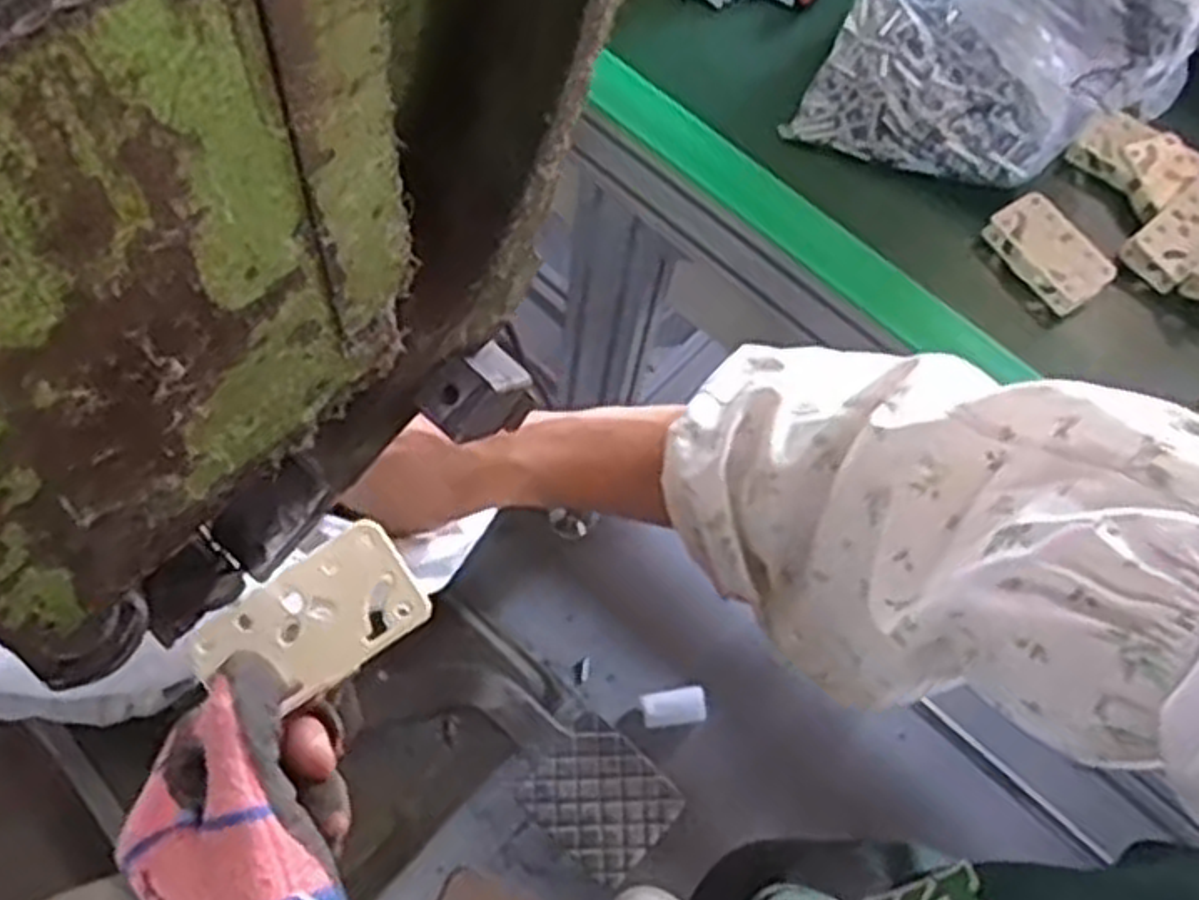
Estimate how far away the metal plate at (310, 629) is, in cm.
38.1
